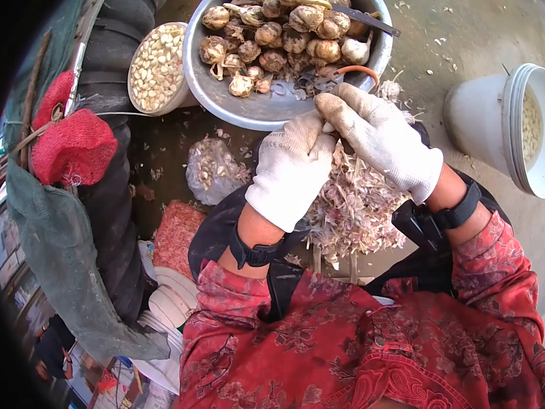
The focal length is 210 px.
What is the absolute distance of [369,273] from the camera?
78.4cm

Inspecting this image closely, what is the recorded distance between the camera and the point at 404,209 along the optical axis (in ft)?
0.65

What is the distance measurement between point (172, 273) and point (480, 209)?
2.698ft

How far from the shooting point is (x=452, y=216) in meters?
0.15

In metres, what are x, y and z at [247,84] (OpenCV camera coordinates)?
(-0.049, -0.197, 0.306)

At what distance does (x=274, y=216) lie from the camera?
0.667 ft

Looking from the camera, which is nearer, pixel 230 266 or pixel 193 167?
pixel 230 266

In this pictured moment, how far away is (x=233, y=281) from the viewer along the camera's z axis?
24.3cm

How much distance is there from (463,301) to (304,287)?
277mm

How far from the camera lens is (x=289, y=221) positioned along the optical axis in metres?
0.21

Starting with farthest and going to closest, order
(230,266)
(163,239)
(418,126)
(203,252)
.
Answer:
1. (163,239)
2. (418,126)
3. (203,252)
4. (230,266)

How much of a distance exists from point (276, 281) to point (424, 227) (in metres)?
0.26

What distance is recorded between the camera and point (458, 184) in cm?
14.2

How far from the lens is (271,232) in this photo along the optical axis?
0.706 feet

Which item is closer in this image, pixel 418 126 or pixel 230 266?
pixel 230 266

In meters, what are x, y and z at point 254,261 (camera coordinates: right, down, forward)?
(-0.021, 0.064, 0.230)

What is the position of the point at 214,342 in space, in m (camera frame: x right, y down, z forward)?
(-0.076, 0.160, 0.203)

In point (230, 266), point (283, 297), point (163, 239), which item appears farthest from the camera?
point (163, 239)

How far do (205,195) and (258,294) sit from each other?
0.55 metres

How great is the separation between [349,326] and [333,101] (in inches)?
9.51

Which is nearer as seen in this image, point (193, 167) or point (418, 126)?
point (418, 126)

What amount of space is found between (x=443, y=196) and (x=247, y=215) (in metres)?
0.20

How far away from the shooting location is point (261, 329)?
0.24 meters
